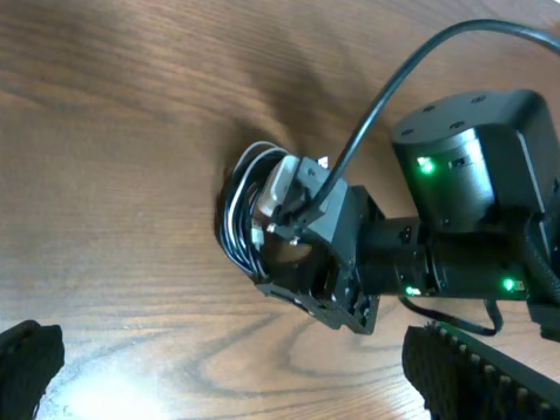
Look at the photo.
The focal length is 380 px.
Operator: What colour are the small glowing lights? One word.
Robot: Green
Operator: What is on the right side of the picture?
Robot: a black robot arm
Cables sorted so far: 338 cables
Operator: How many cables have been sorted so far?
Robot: So far, 338 cables have been sorted.
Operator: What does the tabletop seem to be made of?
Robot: The tabletop seems to be made of wood.
Operator: Is the gap between the fingertips and the coil at 241,217 smaller than 410mm? Format: JSON
Robot: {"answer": true}
